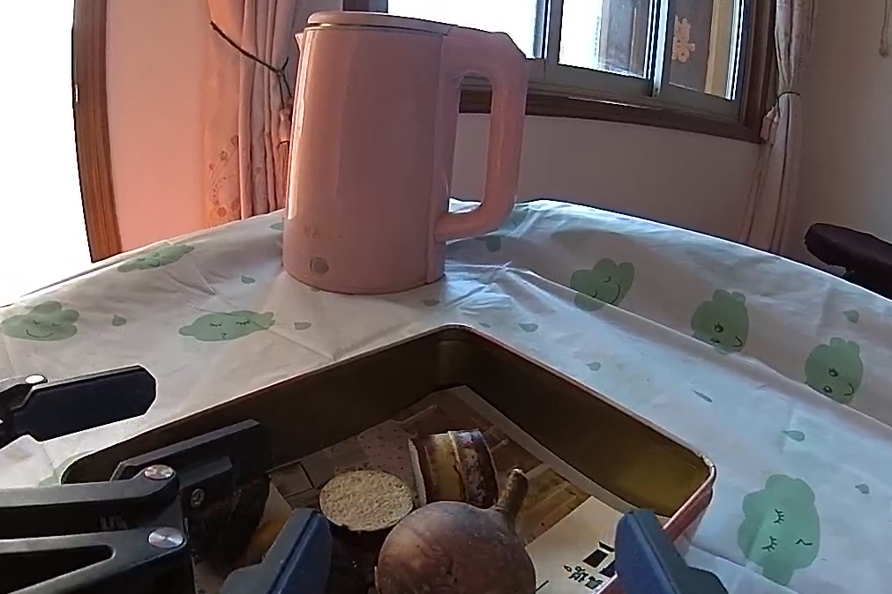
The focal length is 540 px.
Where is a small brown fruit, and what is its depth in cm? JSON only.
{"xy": [455, 578], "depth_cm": 13.9}
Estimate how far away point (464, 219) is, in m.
0.407
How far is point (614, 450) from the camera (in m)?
0.220
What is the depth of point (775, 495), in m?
0.231
